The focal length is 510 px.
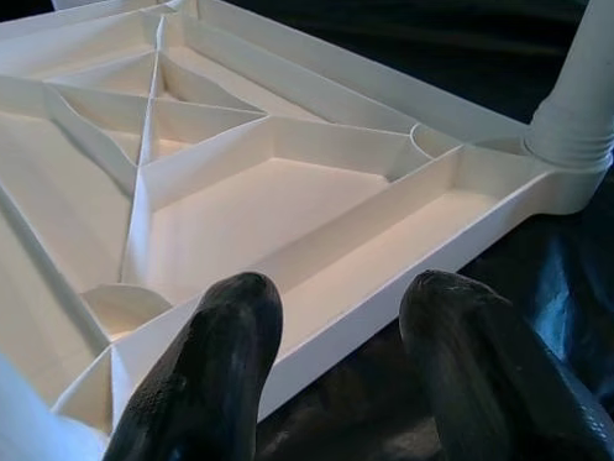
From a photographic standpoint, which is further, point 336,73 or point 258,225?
point 336,73

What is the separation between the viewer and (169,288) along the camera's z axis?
0.784ft

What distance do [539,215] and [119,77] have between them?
331 mm

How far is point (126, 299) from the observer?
0.21 meters

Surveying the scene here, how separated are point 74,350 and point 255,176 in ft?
0.52

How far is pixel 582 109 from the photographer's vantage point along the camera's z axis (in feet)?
0.94

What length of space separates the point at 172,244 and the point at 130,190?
0.193 feet

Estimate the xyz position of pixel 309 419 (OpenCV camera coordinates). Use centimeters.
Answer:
(0.1, 7.9, 20.7)

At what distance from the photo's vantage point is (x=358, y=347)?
0.23 metres

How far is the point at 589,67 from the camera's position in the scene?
0.28m

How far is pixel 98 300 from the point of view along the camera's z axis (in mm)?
216

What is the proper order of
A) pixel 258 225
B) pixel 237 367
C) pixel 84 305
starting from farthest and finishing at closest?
pixel 258 225, pixel 84 305, pixel 237 367

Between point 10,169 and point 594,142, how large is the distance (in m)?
0.36

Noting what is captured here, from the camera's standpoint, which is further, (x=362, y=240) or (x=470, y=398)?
(x=362, y=240)

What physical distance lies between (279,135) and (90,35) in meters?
0.26

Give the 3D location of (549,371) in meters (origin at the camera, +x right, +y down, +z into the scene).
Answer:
(0.031, 0.018, 0.065)

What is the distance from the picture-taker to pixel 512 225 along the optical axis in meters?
0.29

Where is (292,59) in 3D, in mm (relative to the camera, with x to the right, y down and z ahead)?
(-13, -149, 448)

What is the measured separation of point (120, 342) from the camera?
7.08 inches

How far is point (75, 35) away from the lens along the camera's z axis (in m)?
0.47

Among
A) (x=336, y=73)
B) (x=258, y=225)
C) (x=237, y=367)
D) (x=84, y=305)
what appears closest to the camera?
(x=237, y=367)

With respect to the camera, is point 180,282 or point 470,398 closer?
point 470,398

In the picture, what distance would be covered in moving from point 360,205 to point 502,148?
122 millimetres
